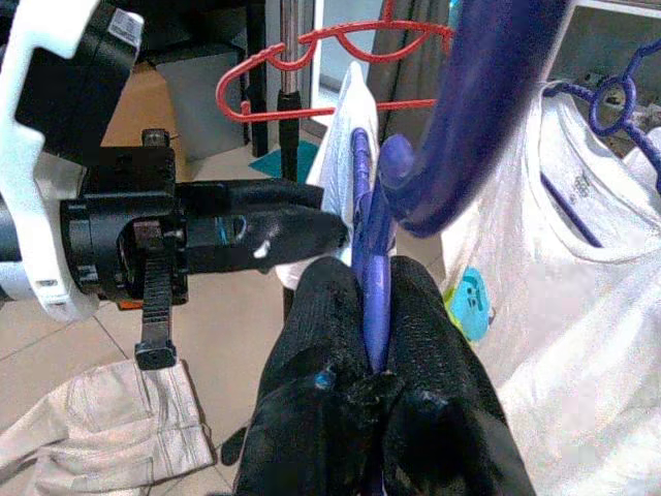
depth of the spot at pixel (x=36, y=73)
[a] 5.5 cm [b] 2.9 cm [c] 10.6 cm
[c]
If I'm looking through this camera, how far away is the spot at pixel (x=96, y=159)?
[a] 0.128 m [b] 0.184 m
[a]
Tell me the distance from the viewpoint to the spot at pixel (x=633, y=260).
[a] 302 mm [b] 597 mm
[a]
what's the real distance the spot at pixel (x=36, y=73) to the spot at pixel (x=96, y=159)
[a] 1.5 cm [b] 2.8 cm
[b]
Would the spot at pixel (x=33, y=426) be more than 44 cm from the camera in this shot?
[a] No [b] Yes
[b]
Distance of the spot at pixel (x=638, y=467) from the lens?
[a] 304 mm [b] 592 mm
[a]
